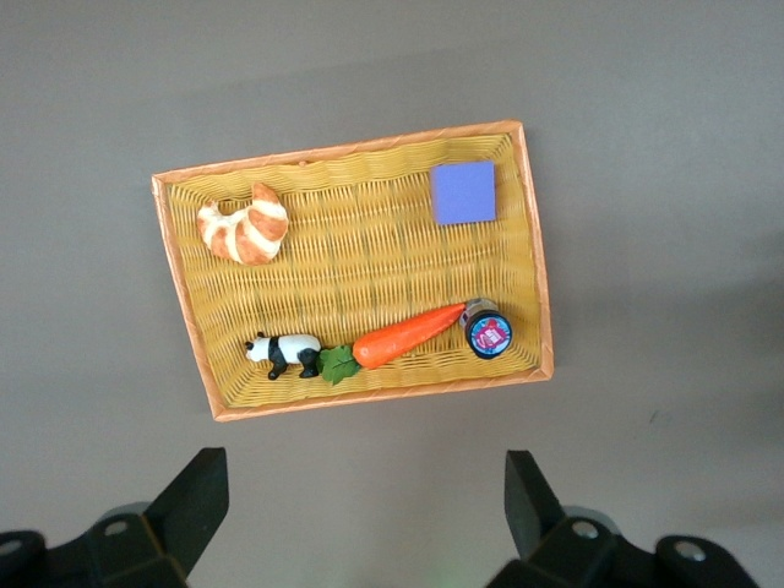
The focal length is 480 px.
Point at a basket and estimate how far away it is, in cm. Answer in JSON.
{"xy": [365, 260], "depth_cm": 57.0}
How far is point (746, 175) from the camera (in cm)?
55.2
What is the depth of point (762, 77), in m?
0.533
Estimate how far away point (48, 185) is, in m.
0.561
